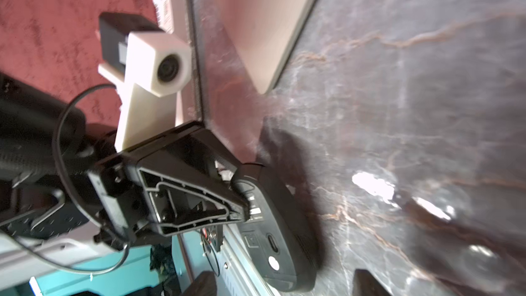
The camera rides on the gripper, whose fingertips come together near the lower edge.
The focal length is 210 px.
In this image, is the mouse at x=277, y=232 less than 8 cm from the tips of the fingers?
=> Yep.
